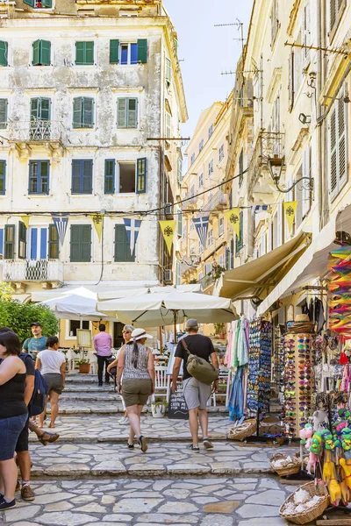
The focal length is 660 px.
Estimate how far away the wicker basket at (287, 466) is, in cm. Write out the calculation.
Opposite edges: (269, 464), (301, 464)
Real size ≈ 36.3 cm
Size in pixels = 301 - 269 = 32 px
Distance = focal length * real size / size in pixels = 660 * 36.3 / 32 = 748.7 cm
